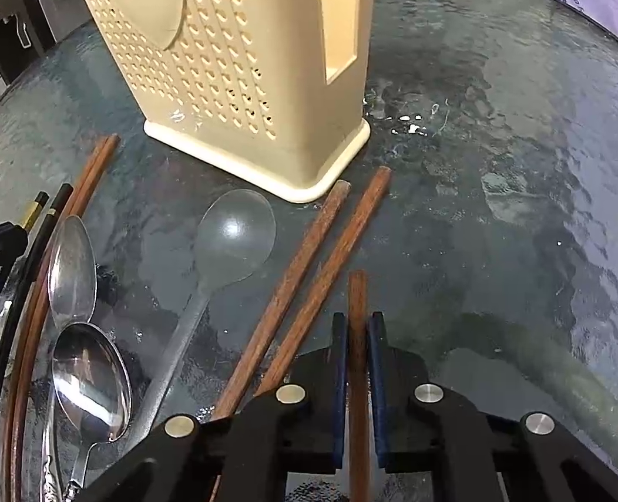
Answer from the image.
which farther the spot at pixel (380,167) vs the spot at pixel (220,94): the spot at pixel (380,167)
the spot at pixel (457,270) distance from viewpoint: 140 mm
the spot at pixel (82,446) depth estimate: 118 mm
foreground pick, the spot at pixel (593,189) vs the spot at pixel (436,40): the spot at pixel (593,189)
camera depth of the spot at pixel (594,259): 132 mm
